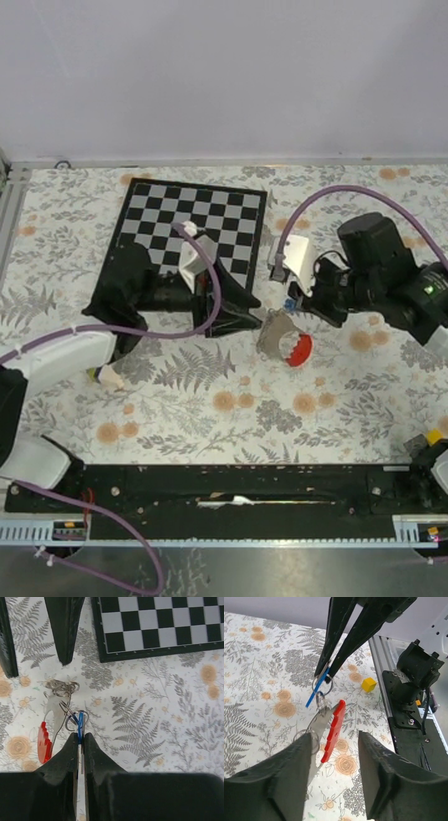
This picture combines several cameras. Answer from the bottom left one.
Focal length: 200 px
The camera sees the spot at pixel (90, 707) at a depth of 37.4cm.
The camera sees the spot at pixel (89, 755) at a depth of 9.8cm.
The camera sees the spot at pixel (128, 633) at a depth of 37.5cm.
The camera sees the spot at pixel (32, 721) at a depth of 33.8cm.
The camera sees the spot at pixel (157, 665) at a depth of 41.9cm.
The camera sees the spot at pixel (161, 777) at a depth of 3.4cm.
